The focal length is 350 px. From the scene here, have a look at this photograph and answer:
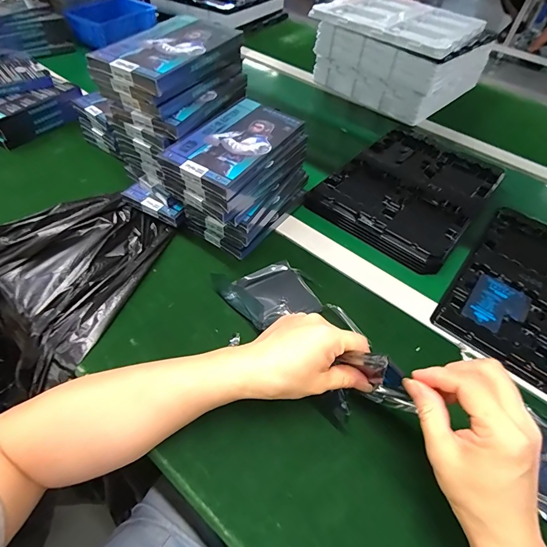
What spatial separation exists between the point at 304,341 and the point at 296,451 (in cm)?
11.0

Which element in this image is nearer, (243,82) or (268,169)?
(268,169)

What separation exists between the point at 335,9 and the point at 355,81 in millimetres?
142

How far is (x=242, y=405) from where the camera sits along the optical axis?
33.7 centimetres

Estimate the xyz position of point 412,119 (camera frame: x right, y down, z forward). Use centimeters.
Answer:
(29.2, -32.3, 72.7)

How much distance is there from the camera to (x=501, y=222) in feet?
1.778

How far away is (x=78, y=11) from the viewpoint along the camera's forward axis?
2.852 feet

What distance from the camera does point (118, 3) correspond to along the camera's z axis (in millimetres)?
910

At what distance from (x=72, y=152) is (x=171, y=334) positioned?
411 millimetres

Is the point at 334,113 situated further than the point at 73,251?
Yes

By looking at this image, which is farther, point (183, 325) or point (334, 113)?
point (334, 113)

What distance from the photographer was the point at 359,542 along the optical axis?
281mm

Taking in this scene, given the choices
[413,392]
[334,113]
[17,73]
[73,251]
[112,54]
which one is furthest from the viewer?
[334,113]

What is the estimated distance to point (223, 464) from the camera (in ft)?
1.010

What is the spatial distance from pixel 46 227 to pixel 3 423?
0.257 metres

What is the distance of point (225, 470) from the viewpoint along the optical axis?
1.001ft

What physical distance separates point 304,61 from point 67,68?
0.606m

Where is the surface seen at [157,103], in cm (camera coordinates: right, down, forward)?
(-12.7, -18.6, 37.8)

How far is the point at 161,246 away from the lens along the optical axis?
466mm

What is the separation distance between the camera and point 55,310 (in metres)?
0.390

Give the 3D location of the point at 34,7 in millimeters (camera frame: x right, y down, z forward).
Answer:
(-550, -612, 798)

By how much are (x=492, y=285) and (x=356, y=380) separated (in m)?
0.280

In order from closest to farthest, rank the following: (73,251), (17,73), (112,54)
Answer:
(112,54), (73,251), (17,73)
